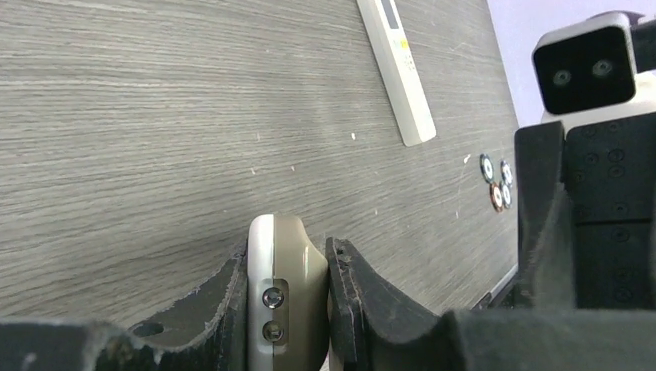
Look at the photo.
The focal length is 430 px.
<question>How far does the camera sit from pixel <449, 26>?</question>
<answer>About 576mm</answer>
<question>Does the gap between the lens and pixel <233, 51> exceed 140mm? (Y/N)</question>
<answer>Y</answer>
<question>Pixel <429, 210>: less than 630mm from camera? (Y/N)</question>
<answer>Y</answer>
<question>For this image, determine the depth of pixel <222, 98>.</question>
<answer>About 244mm</answer>
